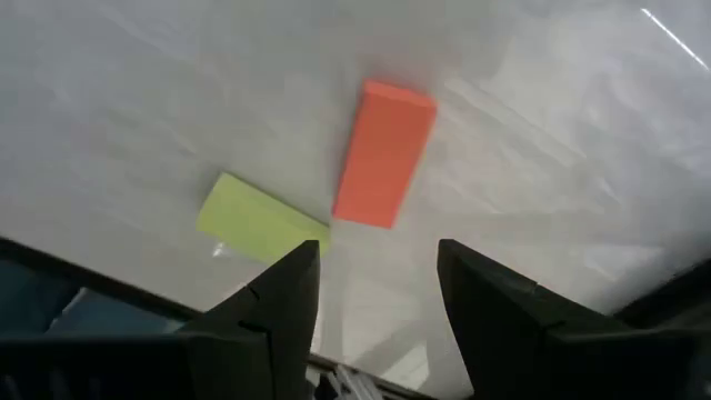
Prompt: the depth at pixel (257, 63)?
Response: Maybe 14.5 centimetres.

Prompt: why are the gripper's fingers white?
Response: they're actually black, not white.

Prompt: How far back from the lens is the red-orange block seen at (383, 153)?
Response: Looks like 15.2 centimetres.

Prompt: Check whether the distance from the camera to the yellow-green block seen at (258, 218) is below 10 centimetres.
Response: no

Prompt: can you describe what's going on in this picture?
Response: two rectangular blocks, one red-orange and one yellow-green, are lying on a shiny, pale grey surface. the black fingers of a gripper reach in from the bottom, spread apart and not holding anything. a dark edge runs diagonally across the lower left, with a dark bluish area beyond it.

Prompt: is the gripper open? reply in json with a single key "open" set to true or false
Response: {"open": true}

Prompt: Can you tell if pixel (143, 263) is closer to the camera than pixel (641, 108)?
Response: no

